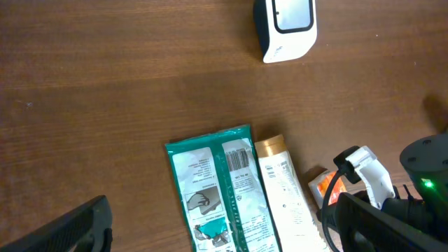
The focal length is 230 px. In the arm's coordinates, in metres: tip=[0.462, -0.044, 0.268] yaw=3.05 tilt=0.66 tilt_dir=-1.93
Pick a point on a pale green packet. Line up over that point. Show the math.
Pale green packet: pixel (212, 158)
Spot straight below the gripper: (190, 178)
Error right in the image ≈ 0.034 m
Error up in the image ≈ 0.030 m
Image right, in the arm's axes = (cos(yaw), sin(yaw)) = (cos(3.05), sin(3.05)) = (-0.996, 0.091)
Image up, in the arm's axes = (-sin(yaw), cos(yaw)) = (-0.091, -0.996)
Move = error right × image right + error up × image up = 0.034 × (-0.996, 0.091) + 0.030 × (-0.091, -0.996) = (-0.037, -0.027) m
Goal = tip + move = (0.462, -0.044) + (-0.037, -0.027) = (0.425, -0.071) m
Distance to move = √((-0.037)² + (-0.027)²) = 0.046 m
Already lined up (within 0.02 m)? 0.046 ≥ 0.02, so no
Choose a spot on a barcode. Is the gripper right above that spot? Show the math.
Barcode: pixel (236, 157)
Spot straight below the gripper: (190, 178)
Error right in the image ≈ 0.074 m
Error up in the image ≈ 0.034 m
Image right, in the arm's axes = (cos(yaw), sin(yaw)) = (cos(3.05), sin(3.05)) = (-0.996, 0.091)
Image up, in the arm's axes = (-sin(yaw), cos(yaw)) = (-0.091, -0.996)
Move = error right × image right + error up × image up = 0.074 × (-0.996, 0.091) + 0.034 × (-0.091, -0.996) = (-0.077, -0.027) m
Goal = tip + move = (0.462, -0.044) + (-0.077, -0.027) = (0.385, -0.071) m
Distance to move = √((-0.077)² + (-0.027)²) = 0.082 m
Lined up (within 0.02 m)? 0.082 ≥ 0.02, so no
